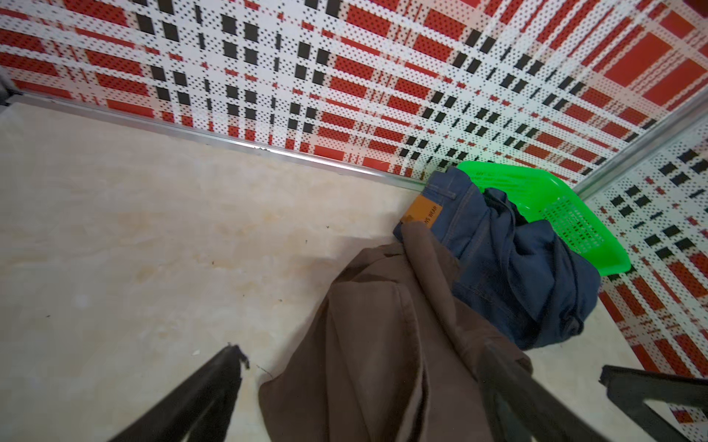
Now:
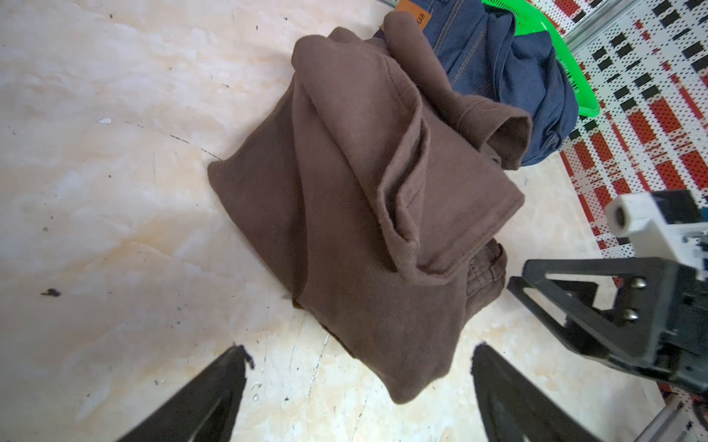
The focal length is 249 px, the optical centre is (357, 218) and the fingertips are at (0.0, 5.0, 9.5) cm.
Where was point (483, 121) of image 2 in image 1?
[481, 363]
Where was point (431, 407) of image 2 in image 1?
out of view
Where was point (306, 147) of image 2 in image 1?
[334, 378]
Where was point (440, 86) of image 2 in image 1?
[447, 312]
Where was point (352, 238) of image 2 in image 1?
out of view
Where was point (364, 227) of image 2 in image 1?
out of view
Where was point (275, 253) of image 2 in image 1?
out of view
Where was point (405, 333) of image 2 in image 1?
out of view
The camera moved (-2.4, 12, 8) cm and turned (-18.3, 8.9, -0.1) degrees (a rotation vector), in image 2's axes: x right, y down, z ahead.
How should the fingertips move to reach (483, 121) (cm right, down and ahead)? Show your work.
Same point in image 1: (481, 363)
Lens distortion: small, but non-square pixels can throw off triangulation
Estimated depth: about 20.2 cm
Right of the camera: about 10.2 cm
Down from the camera: about -7.4 cm
From the fingertips = (right, down, depth) - fingertips = (10.2, -7.4, 20.2) - (0.0, 5.0, 9.5) = (10.2, -12.4, 10.7) cm
Between the fingers? no
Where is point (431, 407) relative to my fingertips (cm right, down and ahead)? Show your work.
Same point in image 1: out of view, so can't triangulate
Estimated depth: about 23.8 cm
Right of the camera: about 7.1 cm
Down from the camera: about 17.0 cm
From the fingertips = (right, down, depth) - fingertips = (7.1, 17.0, 23.8) - (0.0, 5.0, 9.5) = (7.1, 12.0, 14.3) cm
Between the fingers? no
